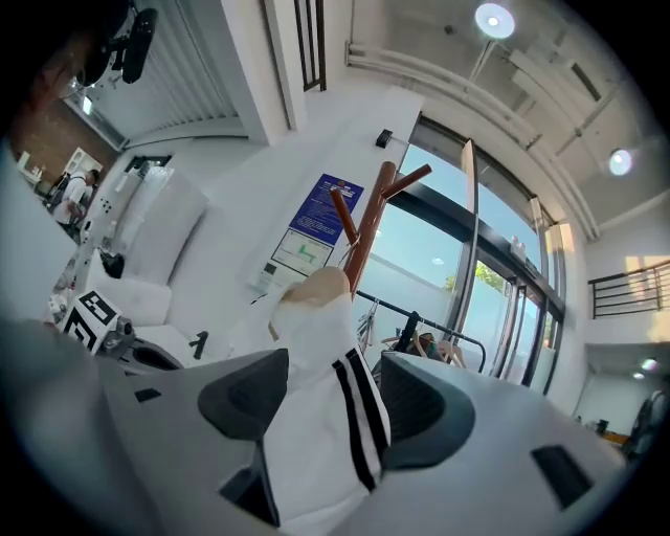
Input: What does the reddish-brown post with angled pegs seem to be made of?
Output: Wood
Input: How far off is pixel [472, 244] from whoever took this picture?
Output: 121.5 centimeters
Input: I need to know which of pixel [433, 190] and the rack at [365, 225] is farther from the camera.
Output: pixel [433, 190]
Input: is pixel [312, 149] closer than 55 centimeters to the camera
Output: nope
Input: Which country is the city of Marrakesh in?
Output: Marrakesh is in Morocco.
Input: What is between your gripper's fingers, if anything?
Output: A white cloth item with black stripes is between the gripper's fingers.
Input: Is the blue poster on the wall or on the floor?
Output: Wall
